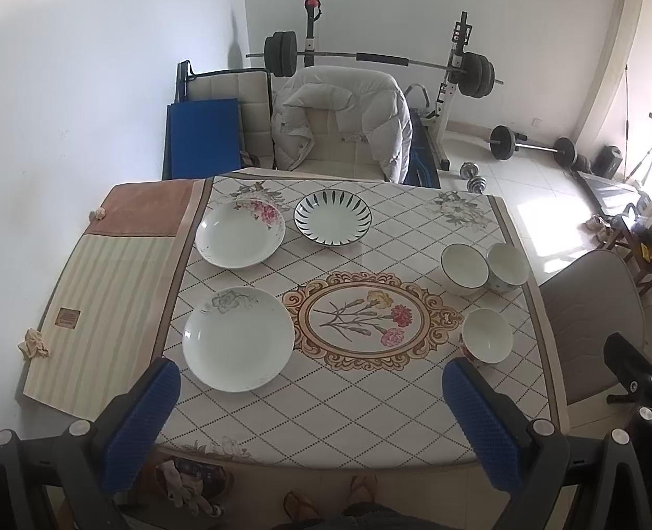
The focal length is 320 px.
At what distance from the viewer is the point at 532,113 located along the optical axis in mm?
2181

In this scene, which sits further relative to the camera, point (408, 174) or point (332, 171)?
point (408, 174)

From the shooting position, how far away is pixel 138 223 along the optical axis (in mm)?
745

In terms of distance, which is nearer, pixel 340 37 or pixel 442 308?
pixel 442 308

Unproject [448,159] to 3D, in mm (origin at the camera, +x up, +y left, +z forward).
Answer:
(788, -929, 2181)

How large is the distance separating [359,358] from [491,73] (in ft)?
6.664

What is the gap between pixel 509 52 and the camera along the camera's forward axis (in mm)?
1787

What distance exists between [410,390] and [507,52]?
261.0 cm

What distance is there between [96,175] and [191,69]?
0.708m

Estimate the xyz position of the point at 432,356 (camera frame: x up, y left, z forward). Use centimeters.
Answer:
(-17.5, -20.5, 57.2)

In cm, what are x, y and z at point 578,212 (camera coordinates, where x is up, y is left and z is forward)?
(42.5, -206.6, 197.5)

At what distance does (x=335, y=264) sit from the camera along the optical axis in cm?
69.0

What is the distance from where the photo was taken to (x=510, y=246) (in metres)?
0.661

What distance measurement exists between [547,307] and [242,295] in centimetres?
87.9

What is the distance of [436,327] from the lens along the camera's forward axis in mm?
609

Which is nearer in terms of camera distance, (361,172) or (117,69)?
(117,69)

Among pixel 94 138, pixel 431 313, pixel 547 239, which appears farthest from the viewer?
pixel 547 239

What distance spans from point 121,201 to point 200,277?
1.363 ft

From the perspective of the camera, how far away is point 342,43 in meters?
1.938

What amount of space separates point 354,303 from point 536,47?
265.1 cm

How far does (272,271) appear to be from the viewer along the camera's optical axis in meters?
0.674

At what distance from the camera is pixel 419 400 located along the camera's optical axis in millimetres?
521

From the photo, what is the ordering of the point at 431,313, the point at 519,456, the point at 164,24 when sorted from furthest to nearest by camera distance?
the point at 164,24 → the point at 431,313 → the point at 519,456
